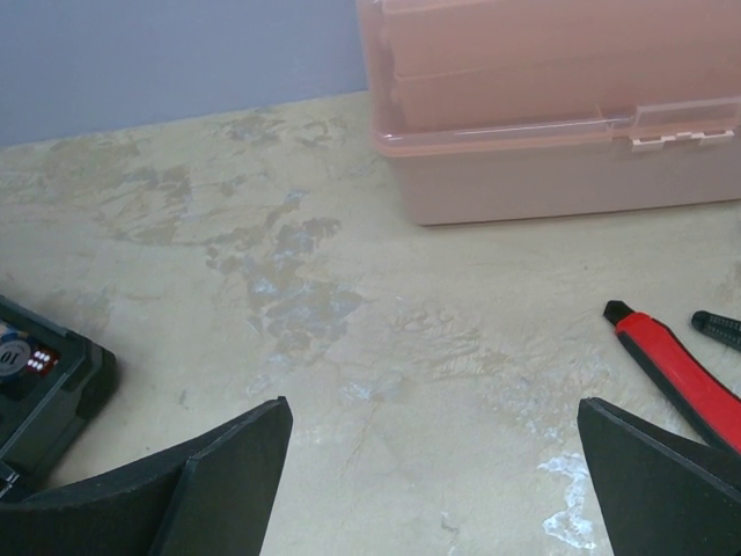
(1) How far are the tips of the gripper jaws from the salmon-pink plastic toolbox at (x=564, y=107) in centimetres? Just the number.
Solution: 26.5
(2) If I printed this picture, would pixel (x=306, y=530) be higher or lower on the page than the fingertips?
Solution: lower
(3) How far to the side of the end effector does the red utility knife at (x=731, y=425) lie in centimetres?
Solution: right 19.1
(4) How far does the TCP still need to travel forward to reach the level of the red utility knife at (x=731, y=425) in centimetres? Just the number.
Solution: 9.1
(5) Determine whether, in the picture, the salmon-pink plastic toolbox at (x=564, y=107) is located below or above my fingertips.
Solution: above
